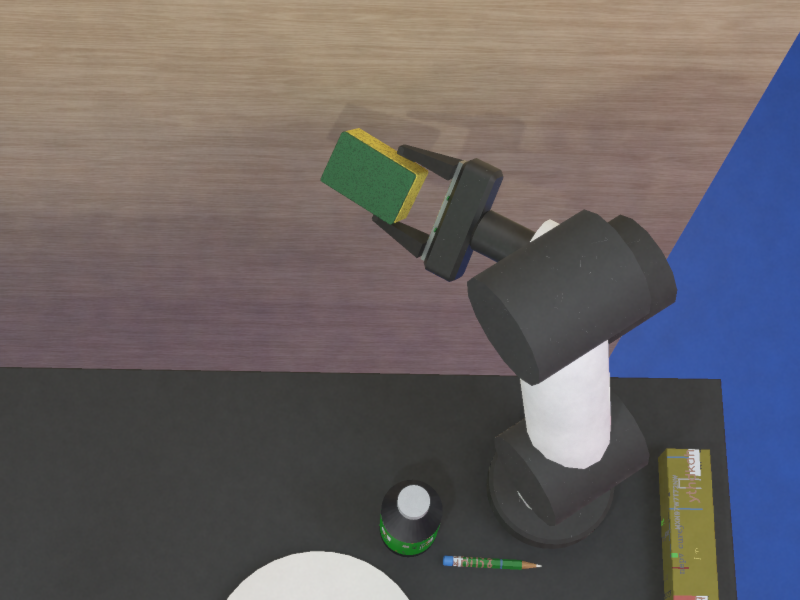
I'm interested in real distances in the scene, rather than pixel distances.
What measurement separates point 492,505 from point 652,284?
0.31 metres

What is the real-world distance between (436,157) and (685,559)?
0.47 m

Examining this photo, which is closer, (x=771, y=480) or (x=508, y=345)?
(x=508, y=345)

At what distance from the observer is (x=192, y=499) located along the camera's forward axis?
4.621 feet

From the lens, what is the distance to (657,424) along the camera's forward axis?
145.1 cm

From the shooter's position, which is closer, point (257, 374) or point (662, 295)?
point (662, 295)

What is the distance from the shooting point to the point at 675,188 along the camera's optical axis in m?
1.58

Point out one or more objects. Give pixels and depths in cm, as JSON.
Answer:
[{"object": "pencil", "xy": [487, 563], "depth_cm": 138.7}]

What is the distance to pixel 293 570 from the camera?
4.509 ft

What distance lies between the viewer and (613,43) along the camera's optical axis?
4.201 feet

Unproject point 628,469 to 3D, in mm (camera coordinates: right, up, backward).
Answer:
(208, -154, -1247)

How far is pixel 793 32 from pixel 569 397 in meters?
0.42

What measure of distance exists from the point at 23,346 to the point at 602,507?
44.39 inches

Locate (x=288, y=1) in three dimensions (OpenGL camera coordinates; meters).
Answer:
(-0.099, 0.265, -1.217)

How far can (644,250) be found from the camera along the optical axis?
48.55 inches

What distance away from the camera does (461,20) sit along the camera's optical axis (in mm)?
1244

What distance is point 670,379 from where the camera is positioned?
1469 millimetres

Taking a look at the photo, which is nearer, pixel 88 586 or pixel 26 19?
pixel 26 19
